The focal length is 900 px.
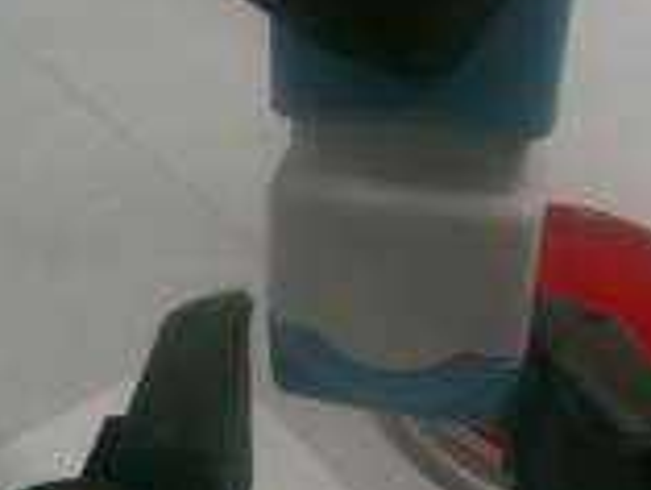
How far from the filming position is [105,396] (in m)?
0.178

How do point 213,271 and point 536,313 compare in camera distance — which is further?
point 213,271

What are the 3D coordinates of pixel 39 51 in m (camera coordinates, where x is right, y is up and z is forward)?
(-0.086, 0.058, 0.274)

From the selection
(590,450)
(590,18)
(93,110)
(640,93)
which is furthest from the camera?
(590,18)

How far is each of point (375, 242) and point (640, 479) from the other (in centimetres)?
3.2

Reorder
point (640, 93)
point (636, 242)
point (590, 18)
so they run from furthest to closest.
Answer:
point (590, 18) → point (640, 93) → point (636, 242)

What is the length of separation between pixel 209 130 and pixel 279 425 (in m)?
0.102

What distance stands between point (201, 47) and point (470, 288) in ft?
0.701

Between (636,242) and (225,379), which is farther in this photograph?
(636,242)

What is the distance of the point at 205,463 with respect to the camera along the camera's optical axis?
2.74 inches

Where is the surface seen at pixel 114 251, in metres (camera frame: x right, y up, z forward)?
(-0.050, -0.002, 0.211)

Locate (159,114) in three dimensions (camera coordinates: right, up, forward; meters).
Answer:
(-0.047, 0.036, 0.255)

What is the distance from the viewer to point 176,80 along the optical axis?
26.8 cm

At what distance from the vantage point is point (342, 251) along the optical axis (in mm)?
87

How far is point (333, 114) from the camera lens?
0.276 ft

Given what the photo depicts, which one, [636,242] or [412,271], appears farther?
[636,242]

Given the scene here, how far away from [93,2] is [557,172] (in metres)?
0.159

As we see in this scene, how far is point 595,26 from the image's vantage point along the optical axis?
318mm

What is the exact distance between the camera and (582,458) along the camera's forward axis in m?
0.080

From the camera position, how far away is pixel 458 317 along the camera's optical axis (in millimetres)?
89

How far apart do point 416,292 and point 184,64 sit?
0.669 feet

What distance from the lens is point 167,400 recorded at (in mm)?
78
